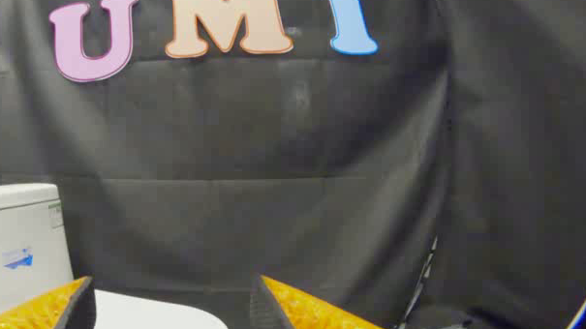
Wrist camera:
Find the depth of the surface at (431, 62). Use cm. Estimated at 96.3 cm.
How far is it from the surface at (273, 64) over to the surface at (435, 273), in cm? They're about 94.0 cm apart.
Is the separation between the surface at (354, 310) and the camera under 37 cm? Nope
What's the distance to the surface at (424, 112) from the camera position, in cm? I'd estimate 97.0 cm.
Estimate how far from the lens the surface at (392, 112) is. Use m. Estimated at 0.944 m.
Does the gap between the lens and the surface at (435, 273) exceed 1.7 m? Nope
